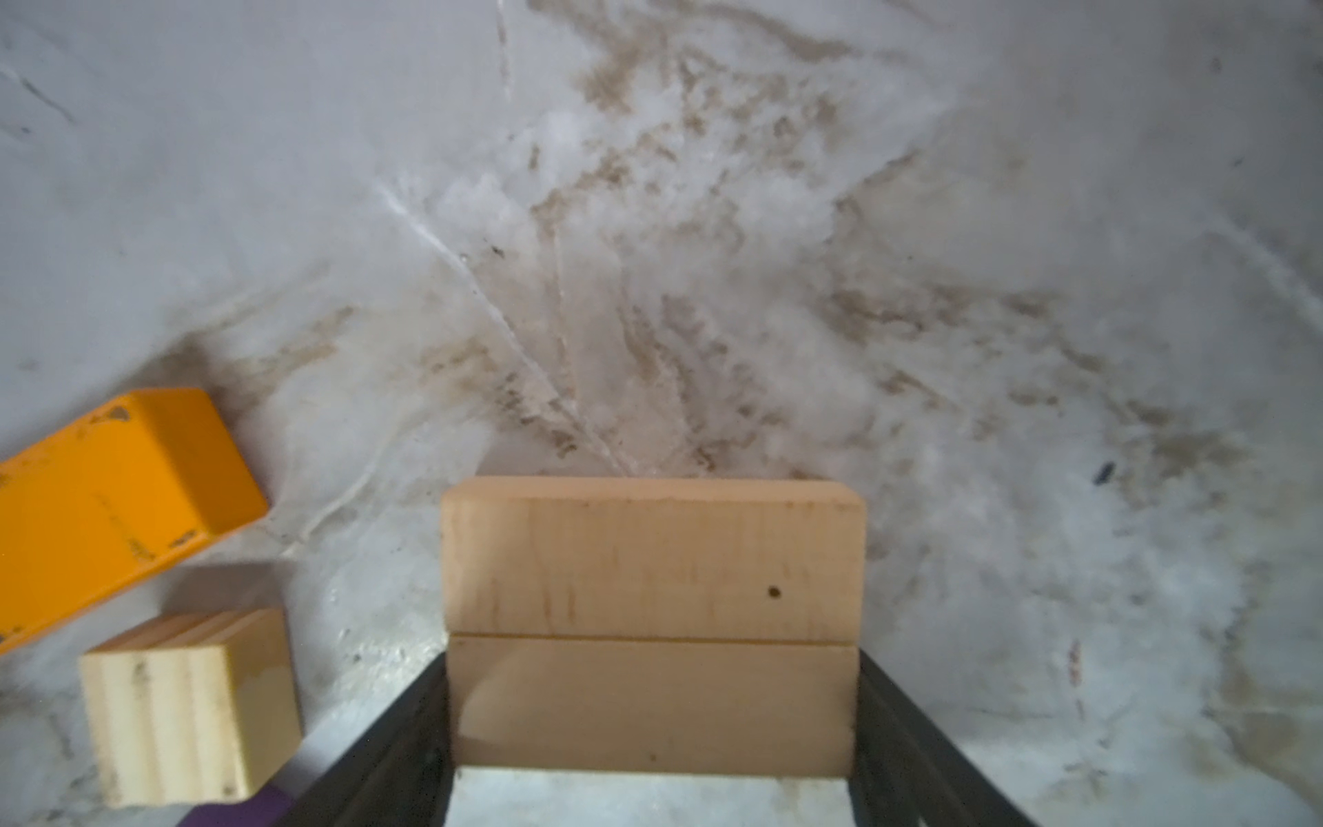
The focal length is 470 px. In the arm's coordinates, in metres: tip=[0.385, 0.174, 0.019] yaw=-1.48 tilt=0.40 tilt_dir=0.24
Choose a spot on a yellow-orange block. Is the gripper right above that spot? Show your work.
Yellow-orange block: at (131, 489)
Spot straight below the gripper: (645, 675)
Gap right in the image: about -0.092 m
Gap up in the image: about 0.037 m
Image right, in the arm's axes = (cos(yaw), sin(yaw)) = (cos(-1.48), sin(-1.48)) = (0.091, -0.996)
Image up, in the arm's axes = (-sin(yaw), cos(yaw)) = (0.996, 0.091)
Move = gap right * image right + gap up * image up = -0.092 * (0.091, -0.996) + 0.037 * (0.996, 0.091) = (0.028, 0.095) m
New position = tip + move = (0.385, 0.174) + (0.028, 0.095) = (0.413, 0.269) m
Length of the move = sqrt(0.028^2 + 0.095^2) = 0.099 m
Lined up (within 0.02 m)? 0.099 >= 0.02, so no
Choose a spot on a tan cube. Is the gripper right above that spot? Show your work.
Tan cube: at (186, 684)
Spot straight below the gripper: (645, 675)
Gap right in the image: about -0.086 m
Gap up in the image: about 0.002 m
Image right, in the arm's axes = (cos(yaw), sin(yaw)) = (cos(-1.48), sin(-1.48)) = (0.091, -0.996)
Image up, in the arm's axes = (-sin(yaw), cos(yaw)) = (0.996, 0.091)
Move = gap right * image right + gap up * image up = -0.086 * (0.091, -0.996) + 0.002 * (0.996, 0.091) = (-0.006, 0.086) m
New position = tip + move = (0.385, 0.174) + (-0.006, 0.086) = (0.379, 0.260) m
Length of the move = sqrt((-0.006)^2 + 0.086^2) = 0.086 m
Lined up (within 0.02 m)? 0.086 >= 0.02, so no
